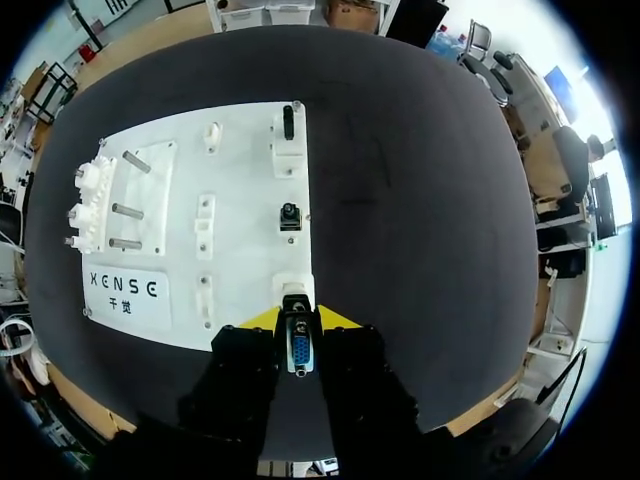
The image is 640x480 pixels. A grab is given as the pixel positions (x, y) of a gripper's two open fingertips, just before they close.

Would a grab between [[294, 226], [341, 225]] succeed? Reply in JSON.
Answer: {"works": false, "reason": "finger_hits_object"}

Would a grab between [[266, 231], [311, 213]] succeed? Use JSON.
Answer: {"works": true}

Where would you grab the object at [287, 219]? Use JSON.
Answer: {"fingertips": [[267, 222], [314, 221]]}

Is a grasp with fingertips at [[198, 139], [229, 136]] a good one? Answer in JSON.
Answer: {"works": true}

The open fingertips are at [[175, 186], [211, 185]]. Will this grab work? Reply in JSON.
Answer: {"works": false, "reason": "misses"}

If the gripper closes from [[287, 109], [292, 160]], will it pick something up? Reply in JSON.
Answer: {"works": true}

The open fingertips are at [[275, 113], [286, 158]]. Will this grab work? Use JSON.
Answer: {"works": true}

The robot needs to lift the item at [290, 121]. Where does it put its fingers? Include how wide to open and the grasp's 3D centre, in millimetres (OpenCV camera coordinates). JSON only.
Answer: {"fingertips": [[262, 137], [314, 137]], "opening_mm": 44, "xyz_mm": [-17, -82, 167]}

